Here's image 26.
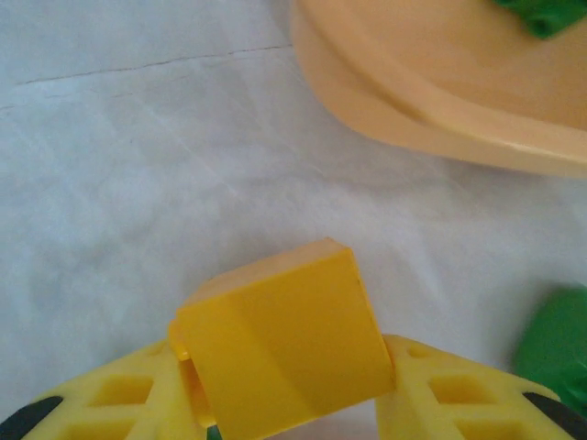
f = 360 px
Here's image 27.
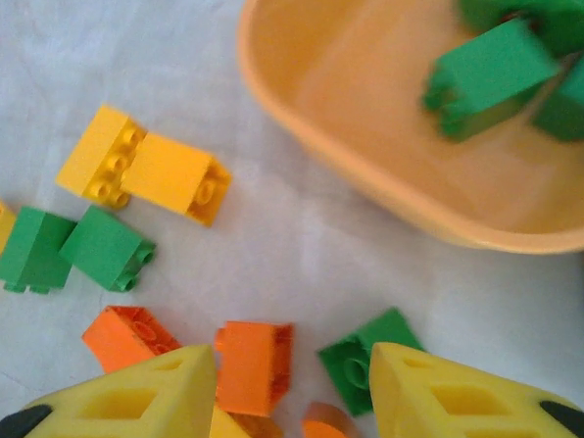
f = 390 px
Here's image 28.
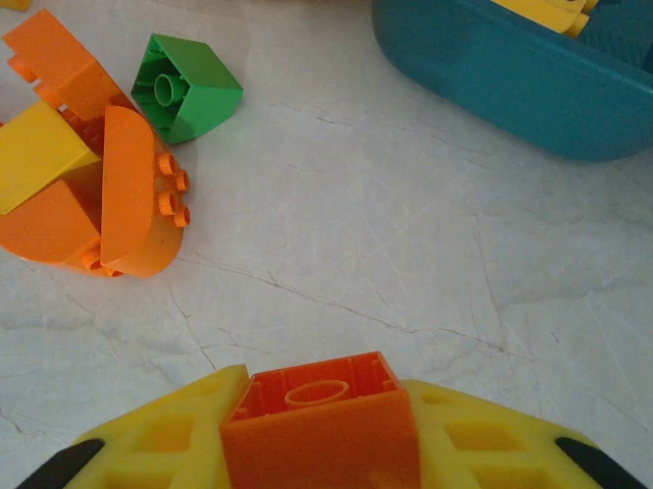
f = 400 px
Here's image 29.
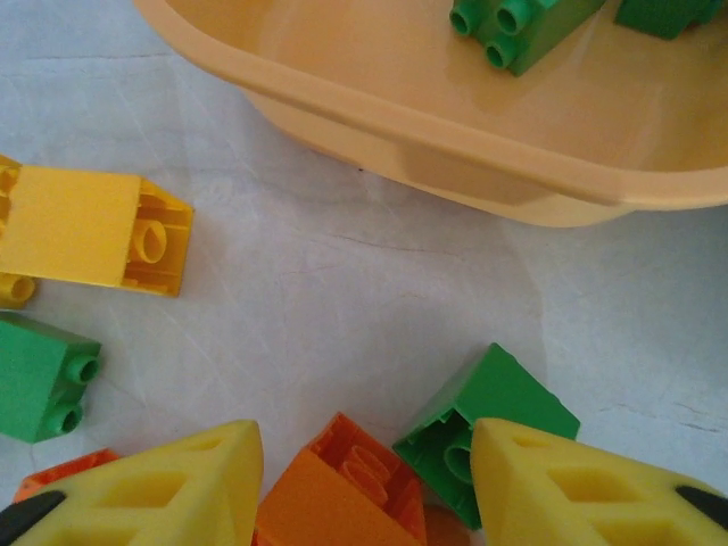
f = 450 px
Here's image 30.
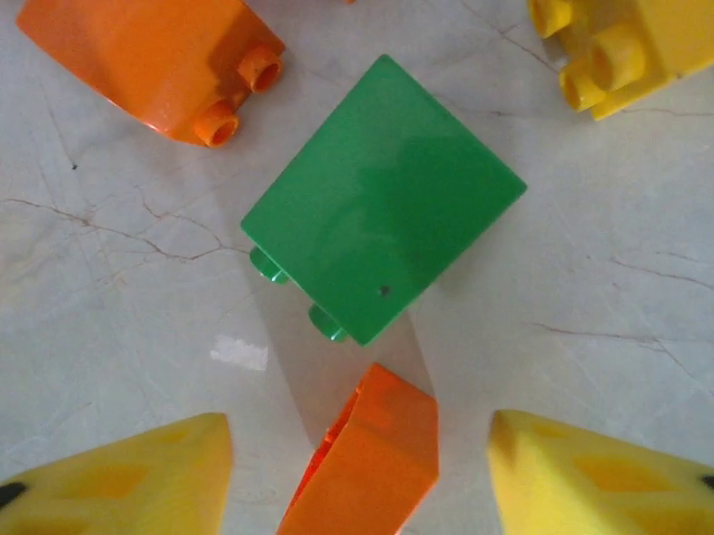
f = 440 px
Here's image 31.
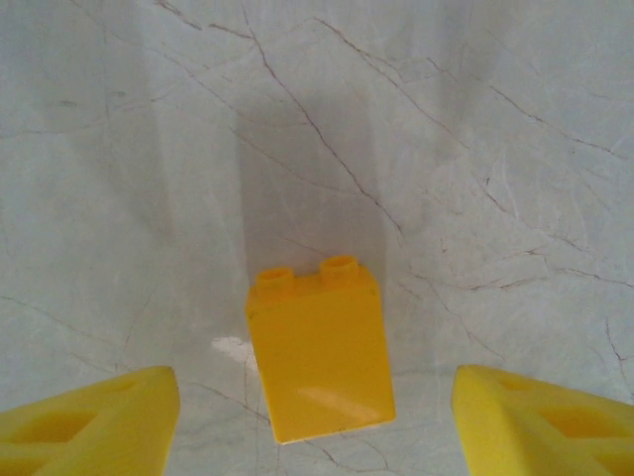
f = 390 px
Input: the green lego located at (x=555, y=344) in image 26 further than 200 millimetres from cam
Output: No
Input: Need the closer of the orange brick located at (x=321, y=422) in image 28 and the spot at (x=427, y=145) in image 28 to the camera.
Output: orange brick located at (x=321, y=422) in image 28
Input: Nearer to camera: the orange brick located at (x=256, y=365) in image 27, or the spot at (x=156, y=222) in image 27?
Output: orange brick located at (x=256, y=365) in image 27
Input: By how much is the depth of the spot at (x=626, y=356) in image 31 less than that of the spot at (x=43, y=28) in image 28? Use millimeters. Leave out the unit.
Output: 25
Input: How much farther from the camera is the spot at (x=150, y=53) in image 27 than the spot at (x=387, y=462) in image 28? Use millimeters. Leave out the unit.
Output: 180
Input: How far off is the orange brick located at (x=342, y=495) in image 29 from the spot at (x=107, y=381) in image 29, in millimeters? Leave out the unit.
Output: 100
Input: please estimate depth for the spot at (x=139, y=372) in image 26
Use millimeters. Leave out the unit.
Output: 71
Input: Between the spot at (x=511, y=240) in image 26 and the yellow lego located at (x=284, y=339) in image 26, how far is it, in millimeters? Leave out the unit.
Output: 102
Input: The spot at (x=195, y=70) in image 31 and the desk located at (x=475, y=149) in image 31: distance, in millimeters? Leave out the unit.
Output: 72
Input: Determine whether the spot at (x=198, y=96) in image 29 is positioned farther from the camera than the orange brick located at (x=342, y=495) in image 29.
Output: Yes
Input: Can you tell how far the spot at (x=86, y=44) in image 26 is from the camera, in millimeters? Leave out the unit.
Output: 118
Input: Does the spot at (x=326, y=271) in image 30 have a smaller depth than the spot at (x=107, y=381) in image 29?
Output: Yes
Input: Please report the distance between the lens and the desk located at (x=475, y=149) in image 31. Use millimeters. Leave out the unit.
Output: 100
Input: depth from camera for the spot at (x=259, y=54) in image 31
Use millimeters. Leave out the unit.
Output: 90
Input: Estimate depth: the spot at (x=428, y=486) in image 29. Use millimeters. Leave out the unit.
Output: 129
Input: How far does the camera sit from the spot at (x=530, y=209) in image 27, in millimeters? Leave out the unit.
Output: 179
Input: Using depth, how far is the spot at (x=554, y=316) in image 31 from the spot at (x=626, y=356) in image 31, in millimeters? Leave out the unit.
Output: 30
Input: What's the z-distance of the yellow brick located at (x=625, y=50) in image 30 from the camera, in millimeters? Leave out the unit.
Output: 69
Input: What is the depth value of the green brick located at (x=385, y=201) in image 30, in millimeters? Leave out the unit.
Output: 82
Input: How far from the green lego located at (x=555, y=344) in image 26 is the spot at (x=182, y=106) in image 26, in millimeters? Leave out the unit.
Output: 147
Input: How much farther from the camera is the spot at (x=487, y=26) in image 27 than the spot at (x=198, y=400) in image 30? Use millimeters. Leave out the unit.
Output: 72
